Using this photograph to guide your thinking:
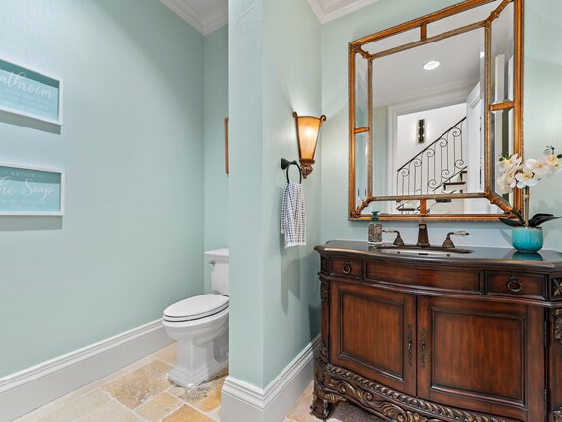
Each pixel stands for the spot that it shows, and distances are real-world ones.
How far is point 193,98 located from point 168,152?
0.66 meters

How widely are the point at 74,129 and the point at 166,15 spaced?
1.40 metres

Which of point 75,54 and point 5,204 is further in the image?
point 75,54

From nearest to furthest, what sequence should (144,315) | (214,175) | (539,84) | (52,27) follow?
1. (539,84)
2. (52,27)
3. (144,315)
4. (214,175)

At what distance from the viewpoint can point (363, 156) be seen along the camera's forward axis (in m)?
1.92

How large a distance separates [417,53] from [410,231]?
121 centimetres

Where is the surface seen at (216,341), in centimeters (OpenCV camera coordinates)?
(-49, 100, 204)

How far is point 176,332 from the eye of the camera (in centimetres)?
178

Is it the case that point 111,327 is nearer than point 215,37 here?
Yes

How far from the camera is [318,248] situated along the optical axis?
158 centimetres

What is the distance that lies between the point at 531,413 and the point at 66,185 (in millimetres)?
2774

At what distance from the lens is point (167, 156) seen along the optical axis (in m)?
2.44

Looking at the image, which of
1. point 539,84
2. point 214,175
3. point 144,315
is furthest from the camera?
point 214,175

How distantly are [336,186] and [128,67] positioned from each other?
191 cm

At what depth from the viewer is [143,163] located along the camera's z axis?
227 centimetres

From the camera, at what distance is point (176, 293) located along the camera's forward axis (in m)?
2.51

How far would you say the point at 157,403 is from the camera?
1.66m

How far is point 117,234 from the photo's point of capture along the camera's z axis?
6.87 feet

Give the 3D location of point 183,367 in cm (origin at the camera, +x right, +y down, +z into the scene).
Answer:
(-68, 109, 187)

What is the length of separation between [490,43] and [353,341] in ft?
6.35

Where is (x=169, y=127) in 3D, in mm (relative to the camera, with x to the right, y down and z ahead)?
(-1015, -762, 2461)

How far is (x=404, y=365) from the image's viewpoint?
1.27 m
